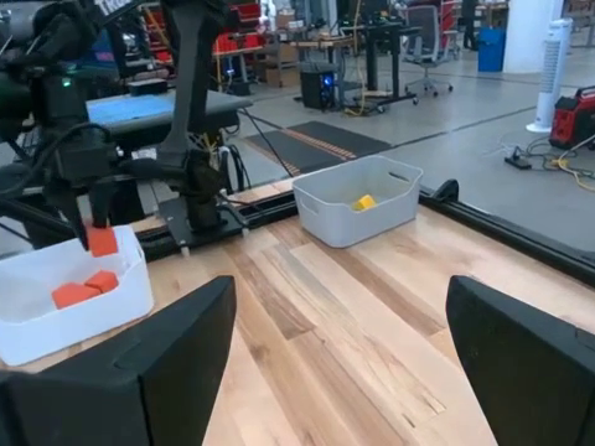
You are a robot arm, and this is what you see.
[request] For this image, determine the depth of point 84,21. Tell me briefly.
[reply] Roughly 0.462 m from the viewpoint.
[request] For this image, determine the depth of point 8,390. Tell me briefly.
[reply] Roughly 0.037 m from the viewpoint.
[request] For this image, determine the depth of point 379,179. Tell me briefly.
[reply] Roughly 0.769 m from the viewpoint.
